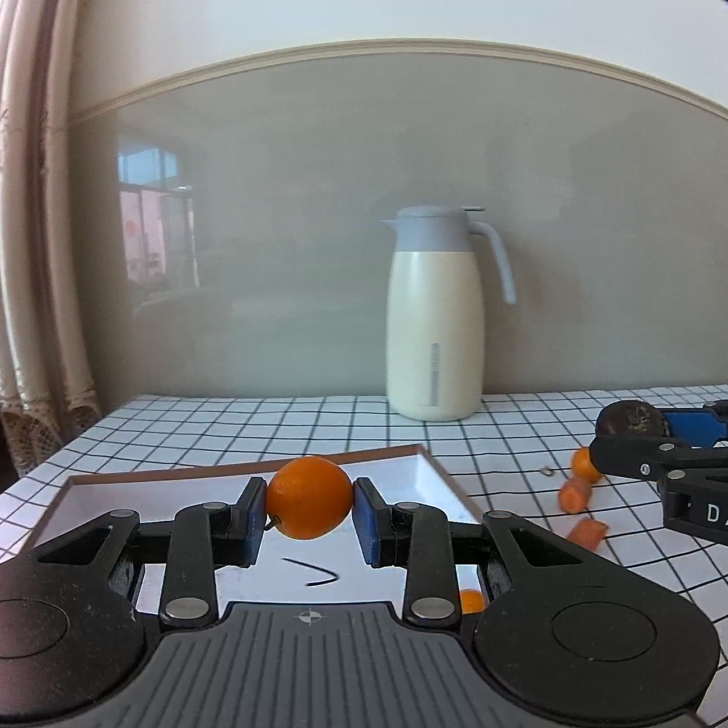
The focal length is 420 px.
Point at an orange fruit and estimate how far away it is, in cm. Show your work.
Location: (309, 497)
Edge pixels: (272, 520), (346, 473)
Apparent size = √((346 − 272)² + (520 − 473)²) = 88 px
Physical size ≈ 3.1 cm
Distance from the camera = focal length × physical size / apparent size = 420 × 3.1 / 88 = 14.8 cm
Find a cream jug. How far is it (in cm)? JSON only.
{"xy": [434, 320], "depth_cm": 48.8}
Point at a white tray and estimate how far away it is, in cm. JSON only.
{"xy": [429, 476], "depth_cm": 35.0}
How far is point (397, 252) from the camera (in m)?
0.507
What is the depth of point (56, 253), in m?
0.584
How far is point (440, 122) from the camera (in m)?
0.514
